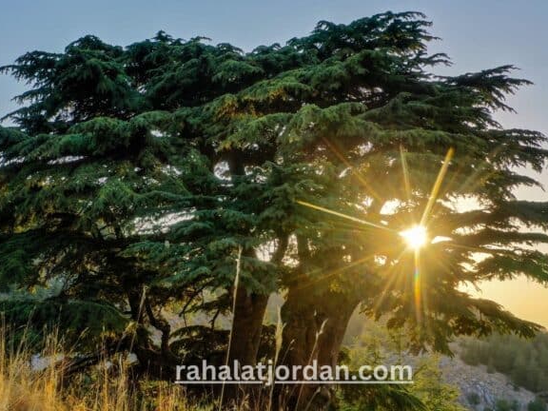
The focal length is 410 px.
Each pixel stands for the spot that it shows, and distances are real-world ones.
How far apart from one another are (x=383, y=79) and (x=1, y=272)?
706cm

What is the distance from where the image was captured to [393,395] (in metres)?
7.61

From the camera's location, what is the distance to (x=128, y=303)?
8.38 metres

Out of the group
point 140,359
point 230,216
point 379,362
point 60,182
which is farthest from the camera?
point 379,362

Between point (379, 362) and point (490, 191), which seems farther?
point (379, 362)

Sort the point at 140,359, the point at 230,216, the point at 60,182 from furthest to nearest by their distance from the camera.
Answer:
the point at 140,359, the point at 60,182, the point at 230,216

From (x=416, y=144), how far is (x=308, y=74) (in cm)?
208

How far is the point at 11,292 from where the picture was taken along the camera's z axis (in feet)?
23.9

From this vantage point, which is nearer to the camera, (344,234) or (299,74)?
(344,234)

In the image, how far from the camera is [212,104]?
701cm

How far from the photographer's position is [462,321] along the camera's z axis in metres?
7.84

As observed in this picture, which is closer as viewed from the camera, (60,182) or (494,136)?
(60,182)

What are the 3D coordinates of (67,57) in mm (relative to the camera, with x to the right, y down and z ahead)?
(-3798, -2716, 7415)

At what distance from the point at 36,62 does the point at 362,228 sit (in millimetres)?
7121

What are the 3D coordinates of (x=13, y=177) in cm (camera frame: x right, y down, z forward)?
(-440, -47, 681)

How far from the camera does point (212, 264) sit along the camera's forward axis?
4731 mm

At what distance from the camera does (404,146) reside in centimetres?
655

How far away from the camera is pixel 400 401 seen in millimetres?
7578

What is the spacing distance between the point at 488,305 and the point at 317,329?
9.90 ft

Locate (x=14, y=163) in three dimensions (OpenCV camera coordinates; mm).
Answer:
(-4415, -721, 6866)

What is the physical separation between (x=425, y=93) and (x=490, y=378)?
68.5 meters

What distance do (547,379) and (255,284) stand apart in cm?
7003

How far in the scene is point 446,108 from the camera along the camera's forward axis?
6566 mm
